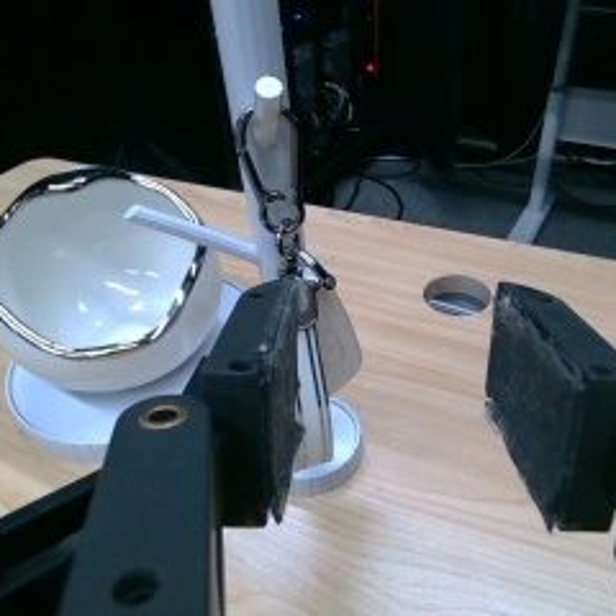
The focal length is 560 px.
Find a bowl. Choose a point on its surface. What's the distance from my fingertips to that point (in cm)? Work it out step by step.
Where the fingertips would meet: at (392, 340), depth ~ 11.2 cm
Bowl: at (98, 286), depth ~ 36.9 cm
Ahead = object depth - fingertip depth = 36.9 - 11.2 = 25.7 cm
Right of the fingertips ~ -17.4 cm
Down from the fingertips ~ -2.1 cm
Distance = sqrt(ahead**2 + right**2 + down**2) = sqrt(25.7**2 + (-17.4)**2 + (-2.1)**2) = 31.1 cm
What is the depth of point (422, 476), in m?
0.30
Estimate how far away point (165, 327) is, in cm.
29.8
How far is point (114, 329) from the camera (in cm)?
36.7
